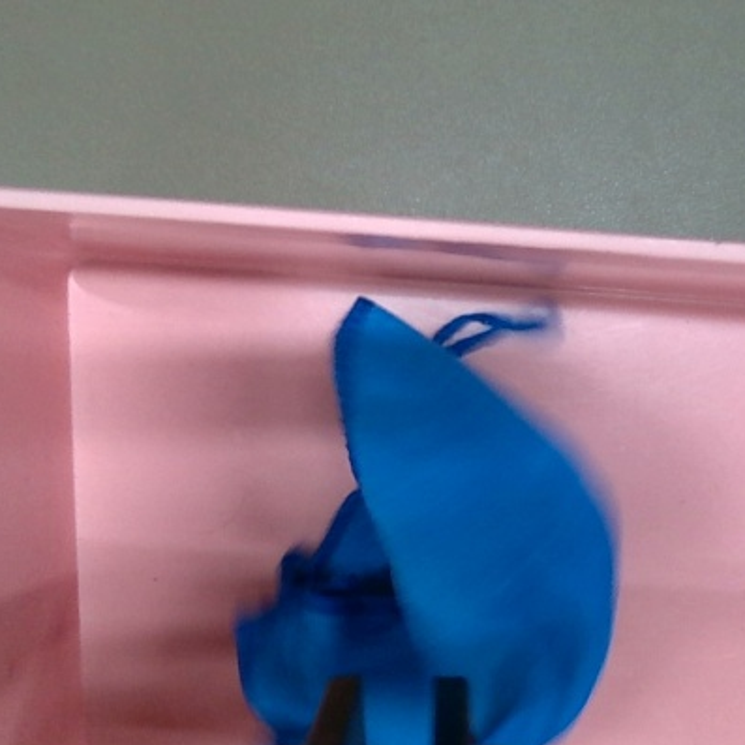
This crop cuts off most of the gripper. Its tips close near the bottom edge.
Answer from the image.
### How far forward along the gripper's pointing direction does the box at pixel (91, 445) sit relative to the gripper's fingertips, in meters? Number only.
0.103

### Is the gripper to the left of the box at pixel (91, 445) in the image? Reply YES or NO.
NO.

